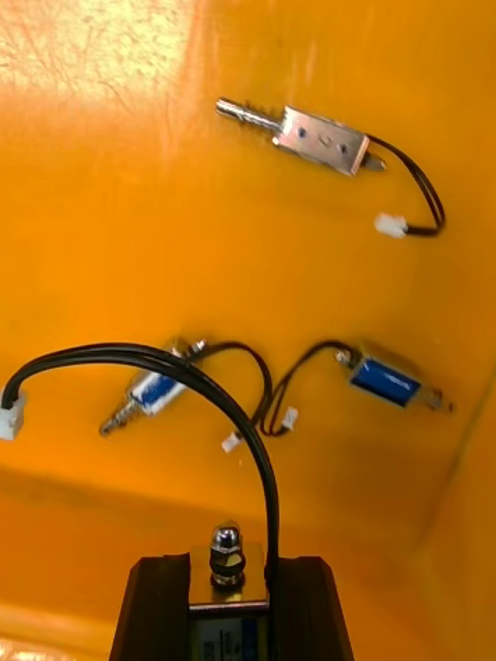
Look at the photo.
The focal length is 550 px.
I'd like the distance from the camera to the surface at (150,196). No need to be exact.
~205 mm

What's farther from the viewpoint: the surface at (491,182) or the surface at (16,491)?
the surface at (16,491)

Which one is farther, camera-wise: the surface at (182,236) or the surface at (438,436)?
the surface at (438,436)

